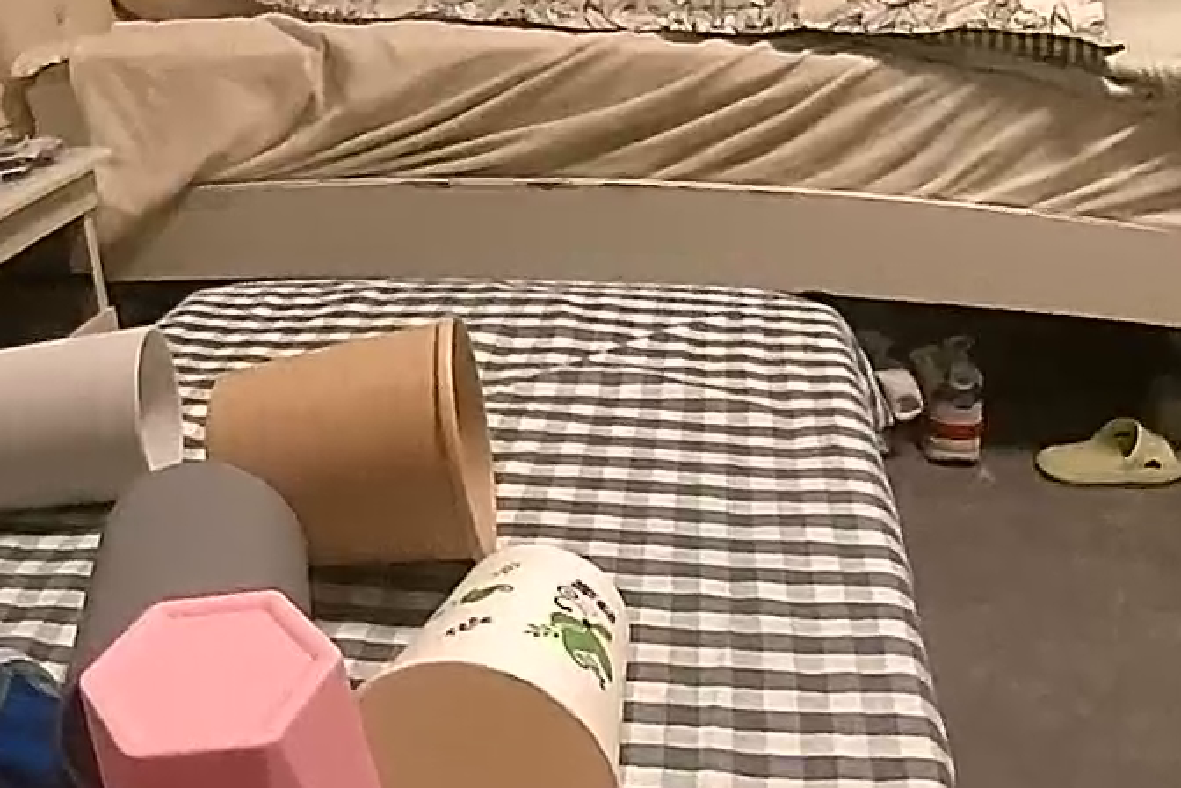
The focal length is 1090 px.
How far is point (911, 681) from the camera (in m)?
0.328
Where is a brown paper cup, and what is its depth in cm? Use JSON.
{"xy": [364, 433], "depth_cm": 33.7}
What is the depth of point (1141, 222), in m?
1.226
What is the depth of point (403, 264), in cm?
138.8
